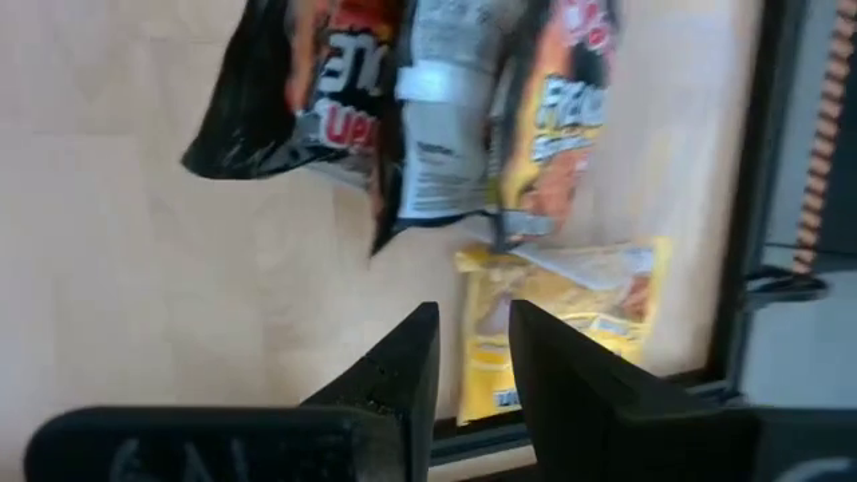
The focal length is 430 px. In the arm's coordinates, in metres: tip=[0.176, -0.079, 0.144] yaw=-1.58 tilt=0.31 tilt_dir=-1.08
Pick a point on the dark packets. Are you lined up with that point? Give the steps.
Dark packets: at (435, 168)
Going straight down, the gripper lands at: (377, 222)
Error right in the picture ~ 0.004 m
Error up in the picture ~ 0.035 m
Picture right, in the arm's axes = (cos(yaw), sin(yaw)) = (cos(-1.58), sin(-1.58)) = (-0.009, -1.000)
Picture up, in the arm's axes = (-sin(yaw), cos(yaw)) = (1.000, -0.009)
Move = error right * picture right + error up * picture up = 0.004 * (-0.009, -1.000) + 0.035 * (1.000, -0.009) = (0.035, -0.004) m
Target = tip + move = (0.176, -0.079) + (0.035, -0.004) = (0.211, -0.083) m
Distance to move = sqrt(0.035**2 + (-0.004)**2) = 0.035 m
Lined up (within 0.02 m)? 0.035 >= 0.02, so no
